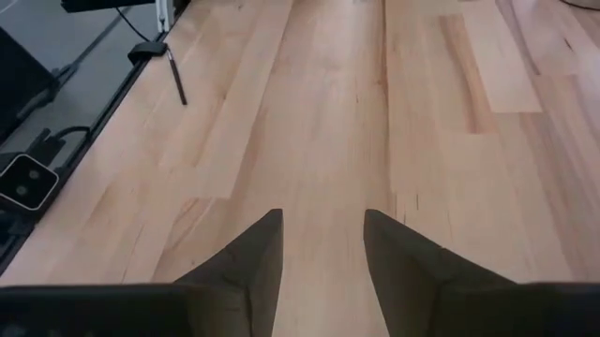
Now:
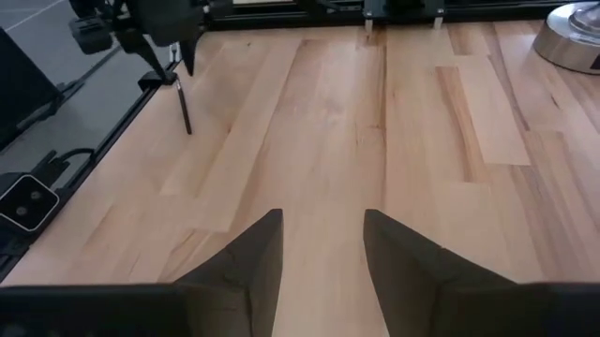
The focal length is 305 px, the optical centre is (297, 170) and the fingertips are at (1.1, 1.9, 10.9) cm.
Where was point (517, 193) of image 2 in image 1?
[528, 141]
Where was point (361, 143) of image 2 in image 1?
[361, 101]
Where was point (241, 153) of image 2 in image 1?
[238, 120]
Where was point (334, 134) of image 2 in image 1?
[333, 93]
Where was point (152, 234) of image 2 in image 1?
[154, 206]
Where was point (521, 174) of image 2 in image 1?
[532, 122]
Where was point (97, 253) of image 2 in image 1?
[101, 227]
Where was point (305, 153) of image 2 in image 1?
[304, 116]
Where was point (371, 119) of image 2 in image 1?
[372, 75]
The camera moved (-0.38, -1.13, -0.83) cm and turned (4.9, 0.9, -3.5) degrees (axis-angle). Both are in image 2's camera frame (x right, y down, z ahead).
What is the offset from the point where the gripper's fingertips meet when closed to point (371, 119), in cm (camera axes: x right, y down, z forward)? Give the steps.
Match in image 1: (372, 75)
Lens distortion: small
Without the rotation = (372, 75) rotated by (-4.9, -0.9, 3.5) degrees = (370, 108)
Shift in y = 108 - 119 = -11 px
Pixels from centre = 108 - 170 = -62 px
Depth = (focal length · move down - pixels from centre · move ahead) / shift = (305 · (-1.13) - (-62) · (-0.83)) / (-11) = (-344.65 - 51.46) / (-11) = -396.11 / (-11) = 36.0 cm
Right of the camera = (x - centre x) · depth / focal length = (371 - 297) · 36.0 / 305 = 8.7 cm
Down from the camera = (y - centre y) · depth / focal length = (119 - 170) · 36.0 / 305 = -6.0 cm
From the fingertips = (right, down, depth) - fingertips = (8.7, -6.0, 36.0) - (1.1, 1.9, 10.9) = (7.6, -7.9, 25.1) cm
Would the fingertips close on that exact spot? no
